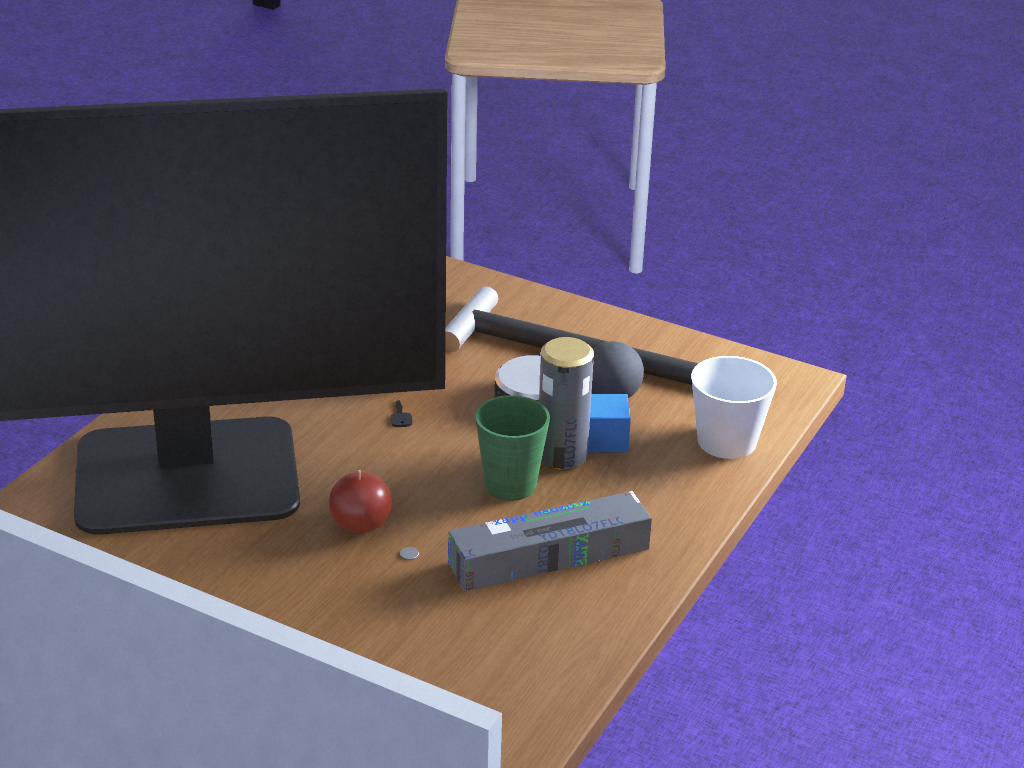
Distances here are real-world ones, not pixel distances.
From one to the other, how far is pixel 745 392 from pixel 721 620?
41.38 inches

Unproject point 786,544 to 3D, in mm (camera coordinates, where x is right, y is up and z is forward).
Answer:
(465, -272, 3052)

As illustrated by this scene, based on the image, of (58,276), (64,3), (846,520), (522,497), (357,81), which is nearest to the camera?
(58,276)

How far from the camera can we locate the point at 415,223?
170.5cm

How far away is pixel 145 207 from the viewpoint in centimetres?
164.9

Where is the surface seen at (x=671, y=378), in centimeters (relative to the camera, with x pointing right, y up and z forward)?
(17.6, 0.6, 199.0)

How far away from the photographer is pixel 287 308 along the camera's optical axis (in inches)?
68.24

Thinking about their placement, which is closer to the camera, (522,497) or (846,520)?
(522,497)

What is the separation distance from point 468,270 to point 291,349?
472 mm

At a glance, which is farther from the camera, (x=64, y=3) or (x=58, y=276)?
(x=64, y=3)

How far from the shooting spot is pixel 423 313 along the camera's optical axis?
176.2 cm

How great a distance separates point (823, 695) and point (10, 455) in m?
1.484

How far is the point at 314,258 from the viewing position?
170.8 centimetres

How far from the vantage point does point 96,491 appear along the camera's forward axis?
1787 millimetres

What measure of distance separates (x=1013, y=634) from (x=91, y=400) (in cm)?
169.5

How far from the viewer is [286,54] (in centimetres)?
470.3

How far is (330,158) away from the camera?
165.3 cm
